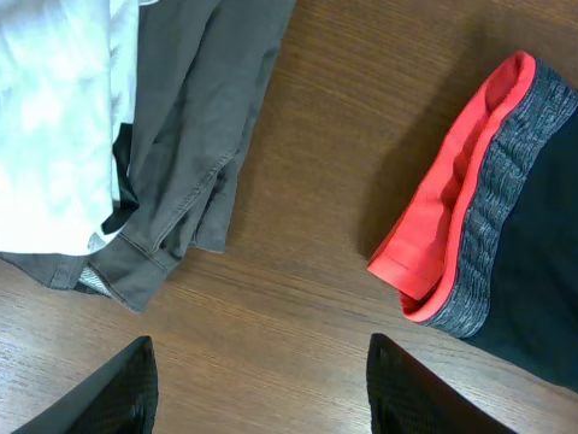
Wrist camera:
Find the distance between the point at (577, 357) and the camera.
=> 29.7 cm
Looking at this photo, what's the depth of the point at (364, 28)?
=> 29.3 cm
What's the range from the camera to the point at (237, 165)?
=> 29.0 cm
